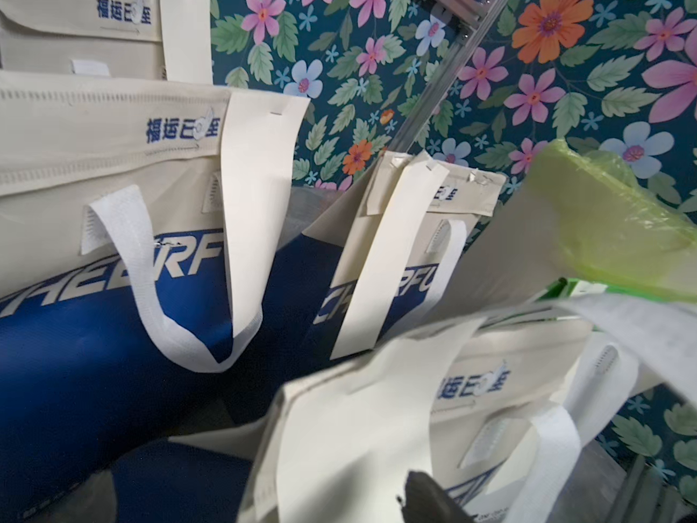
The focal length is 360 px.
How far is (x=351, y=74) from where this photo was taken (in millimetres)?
745

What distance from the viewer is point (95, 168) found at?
0.127 m

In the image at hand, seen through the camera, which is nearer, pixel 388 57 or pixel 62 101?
pixel 62 101

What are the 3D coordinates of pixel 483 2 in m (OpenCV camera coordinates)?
(0.250, -0.478, 0.832)

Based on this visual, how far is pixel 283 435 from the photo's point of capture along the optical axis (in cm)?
7.6

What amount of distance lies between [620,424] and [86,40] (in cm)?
94.6

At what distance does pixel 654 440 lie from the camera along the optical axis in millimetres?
742

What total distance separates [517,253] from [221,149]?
37.6 centimetres

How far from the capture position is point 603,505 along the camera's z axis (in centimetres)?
58.5

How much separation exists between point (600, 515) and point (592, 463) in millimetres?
96

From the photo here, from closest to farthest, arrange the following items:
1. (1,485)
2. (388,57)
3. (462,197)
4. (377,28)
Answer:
(1,485) → (462,197) → (377,28) → (388,57)

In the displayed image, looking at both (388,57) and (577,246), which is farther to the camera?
(388,57)

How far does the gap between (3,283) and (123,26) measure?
18.4 cm

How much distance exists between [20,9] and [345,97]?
0.670m

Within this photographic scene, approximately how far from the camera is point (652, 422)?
743 millimetres

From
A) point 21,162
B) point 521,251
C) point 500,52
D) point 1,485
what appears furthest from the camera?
point 500,52

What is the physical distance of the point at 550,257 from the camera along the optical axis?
1.436 ft

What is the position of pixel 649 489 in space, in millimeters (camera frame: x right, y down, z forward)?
(465, 344, 682)

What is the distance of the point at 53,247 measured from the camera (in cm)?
13.0

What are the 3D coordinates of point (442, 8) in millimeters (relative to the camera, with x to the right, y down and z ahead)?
(167, -454, 789)

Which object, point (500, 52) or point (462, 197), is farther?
point (500, 52)

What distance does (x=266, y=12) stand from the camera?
565 millimetres

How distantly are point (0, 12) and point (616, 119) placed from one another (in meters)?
0.859
